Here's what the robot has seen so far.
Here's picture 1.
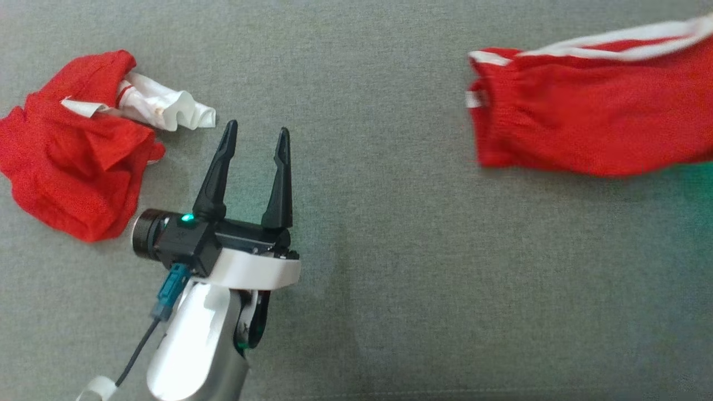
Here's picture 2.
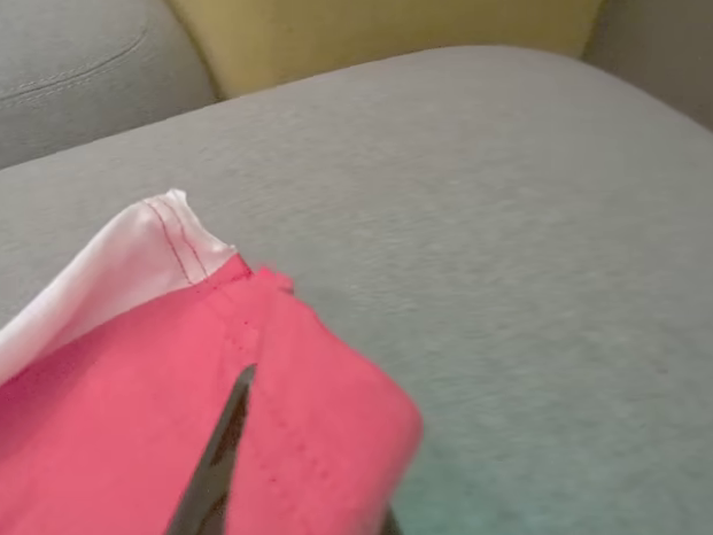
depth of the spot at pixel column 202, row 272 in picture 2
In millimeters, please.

158 millimetres

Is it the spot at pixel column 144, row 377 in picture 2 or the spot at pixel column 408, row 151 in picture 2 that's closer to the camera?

the spot at pixel column 144, row 377 in picture 2

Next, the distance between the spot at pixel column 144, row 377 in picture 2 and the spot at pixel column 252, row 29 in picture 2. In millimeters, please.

311 millimetres

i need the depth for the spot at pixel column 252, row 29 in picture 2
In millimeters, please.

389 millimetres

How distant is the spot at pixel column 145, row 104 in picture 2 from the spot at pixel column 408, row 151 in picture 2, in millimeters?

233 millimetres

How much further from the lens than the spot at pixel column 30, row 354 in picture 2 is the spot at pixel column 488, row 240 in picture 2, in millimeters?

74 millimetres

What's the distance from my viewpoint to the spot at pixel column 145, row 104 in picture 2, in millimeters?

397 millimetres

